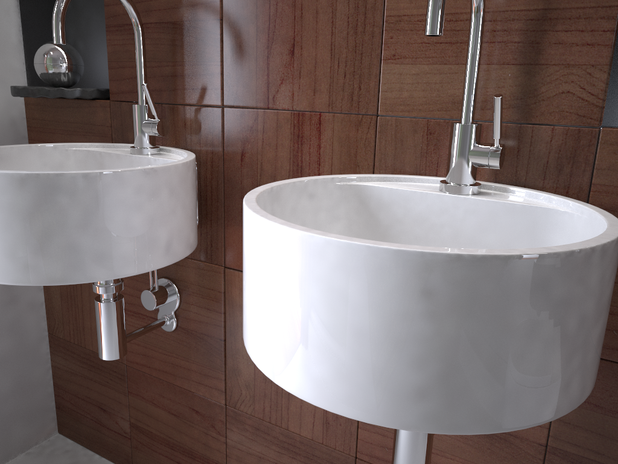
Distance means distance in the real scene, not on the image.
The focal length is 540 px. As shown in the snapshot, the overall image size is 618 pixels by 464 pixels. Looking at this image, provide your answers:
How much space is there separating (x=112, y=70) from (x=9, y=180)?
19.1 inches

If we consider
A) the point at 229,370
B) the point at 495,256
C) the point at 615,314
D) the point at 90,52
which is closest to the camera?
the point at 495,256

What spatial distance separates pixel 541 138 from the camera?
74cm

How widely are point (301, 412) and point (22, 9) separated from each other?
1132mm

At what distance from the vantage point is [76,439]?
59.6 inches

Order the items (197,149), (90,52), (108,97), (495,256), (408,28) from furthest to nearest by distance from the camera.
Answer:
1. (90,52)
2. (108,97)
3. (197,149)
4. (408,28)
5. (495,256)

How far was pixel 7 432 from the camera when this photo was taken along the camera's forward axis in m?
1.42

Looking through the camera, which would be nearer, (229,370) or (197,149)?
(197,149)

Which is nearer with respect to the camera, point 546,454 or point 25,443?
point 546,454

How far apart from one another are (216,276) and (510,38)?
692 mm

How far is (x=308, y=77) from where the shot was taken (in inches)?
35.5

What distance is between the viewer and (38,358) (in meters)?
1.47

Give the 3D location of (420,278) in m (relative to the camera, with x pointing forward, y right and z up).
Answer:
(0.44, 0.09, -0.04)

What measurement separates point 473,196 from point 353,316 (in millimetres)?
343

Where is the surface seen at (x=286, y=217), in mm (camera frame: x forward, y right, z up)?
(738, -30, 20)

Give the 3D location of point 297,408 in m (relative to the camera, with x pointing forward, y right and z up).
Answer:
(1.06, -0.02, -0.35)

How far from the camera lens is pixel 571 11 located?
0.69 metres

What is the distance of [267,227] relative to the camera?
1.69 ft

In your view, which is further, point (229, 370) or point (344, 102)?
point (229, 370)

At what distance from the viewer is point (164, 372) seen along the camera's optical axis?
125 cm

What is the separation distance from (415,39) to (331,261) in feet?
1.57

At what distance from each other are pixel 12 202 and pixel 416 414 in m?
0.61

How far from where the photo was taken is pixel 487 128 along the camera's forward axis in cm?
77
